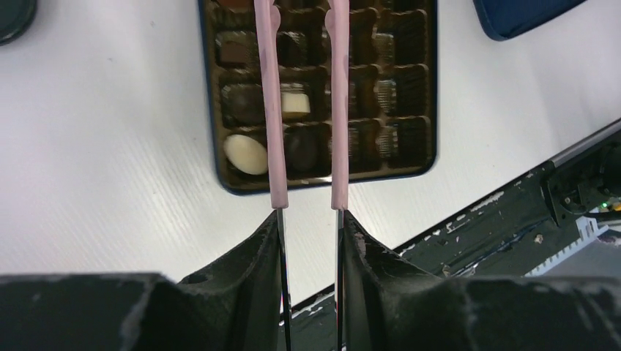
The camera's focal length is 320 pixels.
Going by the picture alone, is the brown gridded liner at pixel (393,34) up or down from the round brown chocolate at pixel (300,139)? One word.
=> Up
Can you say whether moving the gripper left would take it toward the brown gridded liner at pixel (393,34)?
=> No
